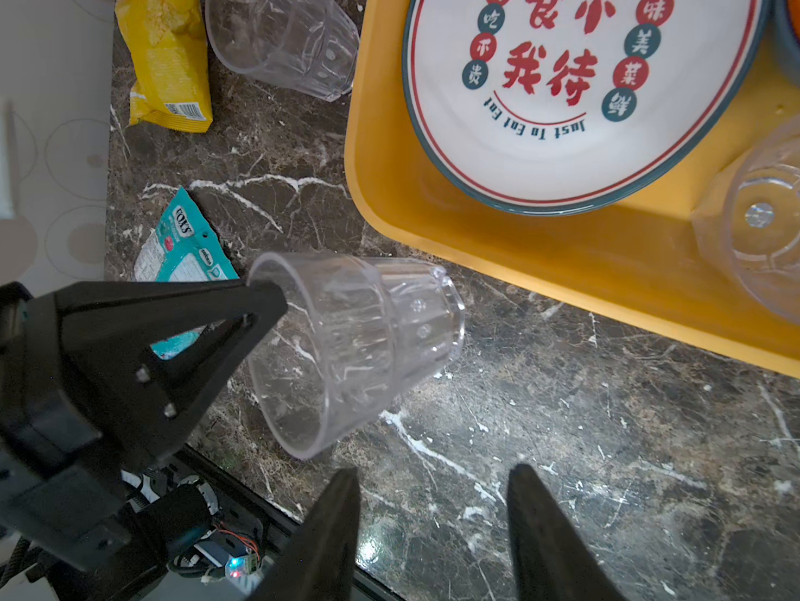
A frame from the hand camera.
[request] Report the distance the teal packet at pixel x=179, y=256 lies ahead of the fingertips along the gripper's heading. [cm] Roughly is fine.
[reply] 31 centimetres
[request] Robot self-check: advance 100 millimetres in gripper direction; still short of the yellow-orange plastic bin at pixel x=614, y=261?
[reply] yep
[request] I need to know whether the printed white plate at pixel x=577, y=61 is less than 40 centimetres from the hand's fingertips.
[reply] yep
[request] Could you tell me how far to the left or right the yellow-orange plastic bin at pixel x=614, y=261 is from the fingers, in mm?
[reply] right: 123 millimetres
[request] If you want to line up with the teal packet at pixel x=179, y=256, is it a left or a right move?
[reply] left
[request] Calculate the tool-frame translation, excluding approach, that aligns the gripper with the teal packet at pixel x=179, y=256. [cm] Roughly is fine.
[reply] left: 28 centimetres, then down: 7 centimetres
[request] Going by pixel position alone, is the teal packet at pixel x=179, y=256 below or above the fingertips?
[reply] above
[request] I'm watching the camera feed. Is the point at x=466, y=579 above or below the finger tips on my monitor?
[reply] below
